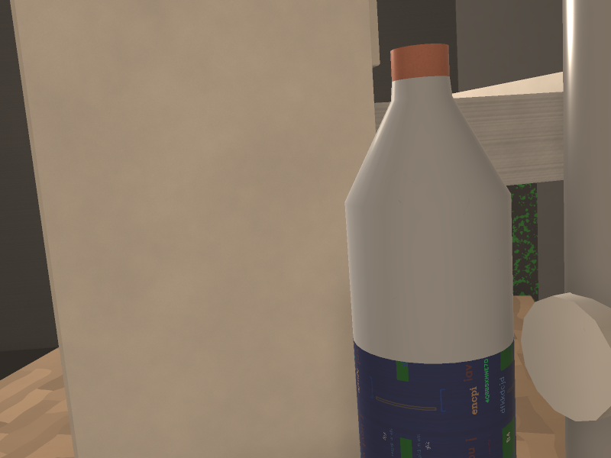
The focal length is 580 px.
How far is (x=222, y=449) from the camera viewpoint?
0.456 m

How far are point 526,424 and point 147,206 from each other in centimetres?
38.4

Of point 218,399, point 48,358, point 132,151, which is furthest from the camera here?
point 48,358

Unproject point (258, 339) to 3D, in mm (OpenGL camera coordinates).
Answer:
(-36, -85, -452)

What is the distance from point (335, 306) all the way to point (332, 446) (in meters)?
0.118

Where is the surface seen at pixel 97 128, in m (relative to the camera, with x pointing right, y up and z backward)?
(-0.144, 0.070, -0.404)

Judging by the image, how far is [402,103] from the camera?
299 mm

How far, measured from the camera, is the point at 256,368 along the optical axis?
454 millimetres

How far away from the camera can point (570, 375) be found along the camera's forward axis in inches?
11.92

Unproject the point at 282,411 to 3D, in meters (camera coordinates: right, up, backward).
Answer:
(-0.019, -0.145, -0.464)

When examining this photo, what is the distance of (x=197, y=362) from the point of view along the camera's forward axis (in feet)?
1.452

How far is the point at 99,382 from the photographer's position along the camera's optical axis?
0.427 meters

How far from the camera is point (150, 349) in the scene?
43.3 centimetres

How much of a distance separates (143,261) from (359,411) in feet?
0.631

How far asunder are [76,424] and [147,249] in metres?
0.139

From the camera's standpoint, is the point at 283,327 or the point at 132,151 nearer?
the point at 132,151

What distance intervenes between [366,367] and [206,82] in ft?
0.763

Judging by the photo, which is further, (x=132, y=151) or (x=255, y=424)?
(x=255, y=424)

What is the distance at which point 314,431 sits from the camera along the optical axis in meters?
0.473

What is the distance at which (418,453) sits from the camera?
297mm

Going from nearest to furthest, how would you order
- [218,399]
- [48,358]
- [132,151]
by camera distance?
[132,151] → [218,399] → [48,358]

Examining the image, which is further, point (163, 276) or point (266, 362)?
point (266, 362)

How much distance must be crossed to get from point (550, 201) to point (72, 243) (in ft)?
7.036
